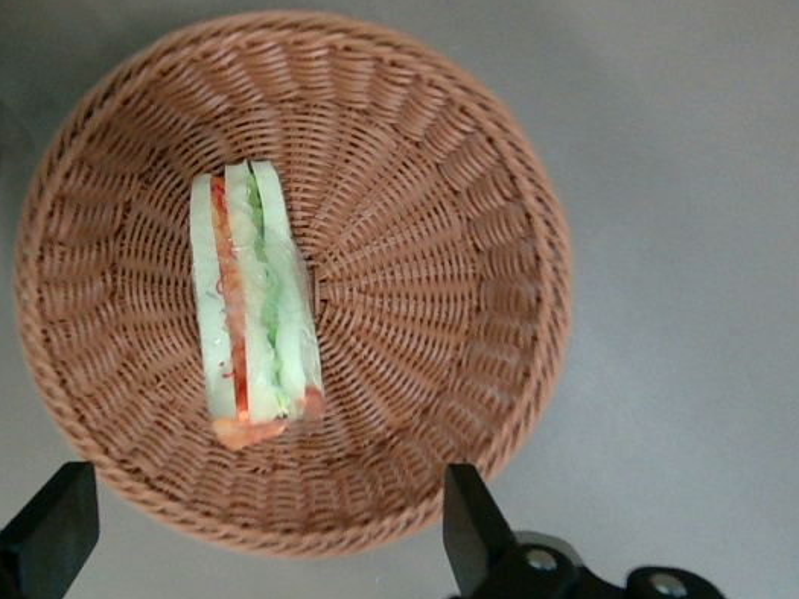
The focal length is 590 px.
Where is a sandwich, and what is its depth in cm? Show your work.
Location: (251, 309)
Endpoints: (197, 309), (309, 297)
Span in the image = sqrt((309 - 197)**2 + (309 - 297)**2) = 113 px
Real span ~ 5.3 cm
Depth = focal length * real span / span in the image = 590 * 5.3 / 113 = 27.7 cm
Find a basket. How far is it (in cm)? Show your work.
Location: (467, 213)
Endpoints: (15, 283), (569, 283)
Span in the image = 569 - 15 = 554 px
Real span ~ 29.1 cm
Depth = focal length * real span / span in the image = 590 * 29.1 / 554 = 31.0 cm
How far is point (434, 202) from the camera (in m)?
0.339
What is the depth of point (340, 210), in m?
0.339
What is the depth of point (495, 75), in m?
0.338
